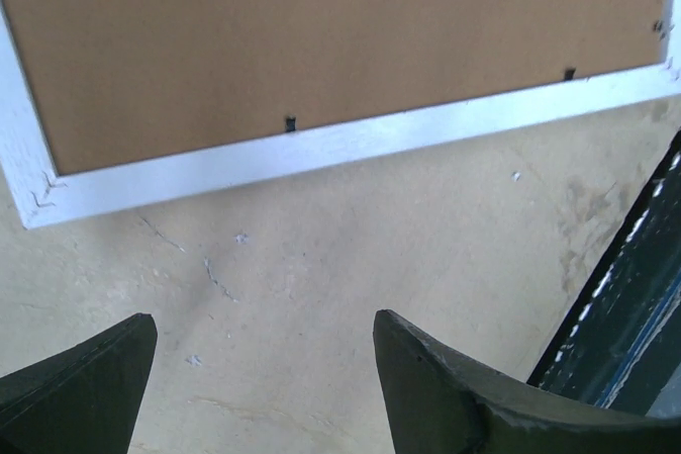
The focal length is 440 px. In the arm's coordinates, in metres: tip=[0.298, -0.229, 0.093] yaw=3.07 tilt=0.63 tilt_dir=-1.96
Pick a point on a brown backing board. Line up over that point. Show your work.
Brown backing board: at (166, 76)
Where the gripper would land: (237, 259)
Gap right in the image ≈ -0.030 m
Gap up in the image ≈ 0.085 m
Image right, in the arm's axes = (cos(yaw), sin(yaw)) = (cos(3.07), sin(3.07)) = (-0.997, 0.072)
Image up, in the arm's axes = (-sin(yaw), cos(yaw)) = (-0.072, -0.997)
Move = gap right × image right + gap up × image up = -0.030 × (-0.997, 0.072) + 0.085 × (-0.072, -0.997) = (0.024, -0.087) m
Target = tip + move = (0.298, -0.229) + (0.024, -0.087) = (0.322, -0.316) m
Distance to move = √(0.024² + (-0.087)²) = 0.090 m
Lined up before the move (within 0.02 m)? 0.090 ≥ 0.02, so no
